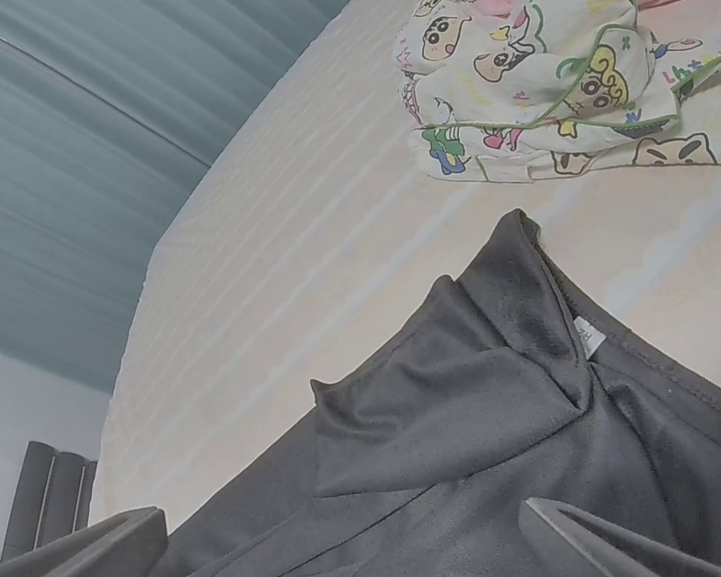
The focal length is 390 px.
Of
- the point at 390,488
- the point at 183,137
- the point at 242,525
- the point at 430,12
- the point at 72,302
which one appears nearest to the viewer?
the point at 390,488

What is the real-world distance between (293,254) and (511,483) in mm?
364

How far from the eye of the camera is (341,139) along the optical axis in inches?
20.86

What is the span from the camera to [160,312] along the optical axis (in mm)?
836

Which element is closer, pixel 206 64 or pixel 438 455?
pixel 438 455

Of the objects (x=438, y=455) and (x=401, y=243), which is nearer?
(x=438, y=455)

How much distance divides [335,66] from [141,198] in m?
1.23

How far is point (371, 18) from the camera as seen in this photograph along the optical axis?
77.4 centimetres

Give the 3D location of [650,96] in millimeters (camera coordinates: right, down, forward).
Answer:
(172, -115, 189)

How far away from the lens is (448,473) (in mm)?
182

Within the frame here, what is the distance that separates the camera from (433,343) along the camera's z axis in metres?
0.23

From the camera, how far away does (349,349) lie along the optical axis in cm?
31.0

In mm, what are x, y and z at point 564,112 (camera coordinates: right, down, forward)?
(122, -106, 210)

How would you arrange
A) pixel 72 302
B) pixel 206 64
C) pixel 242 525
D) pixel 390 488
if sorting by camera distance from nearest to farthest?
1. pixel 390 488
2. pixel 242 525
3. pixel 206 64
4. pixel 72 302

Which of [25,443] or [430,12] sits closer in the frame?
[430,12]

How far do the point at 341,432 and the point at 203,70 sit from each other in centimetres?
158.1

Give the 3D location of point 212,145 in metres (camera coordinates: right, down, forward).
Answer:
(-0.617, -0.610, 1.530)

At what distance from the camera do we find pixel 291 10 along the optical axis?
1.31 metres

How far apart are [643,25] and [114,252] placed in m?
2.00

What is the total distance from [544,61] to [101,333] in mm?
2321

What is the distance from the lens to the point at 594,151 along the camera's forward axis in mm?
212

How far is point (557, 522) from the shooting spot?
2.92 inches

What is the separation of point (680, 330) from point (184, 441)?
50.6cm
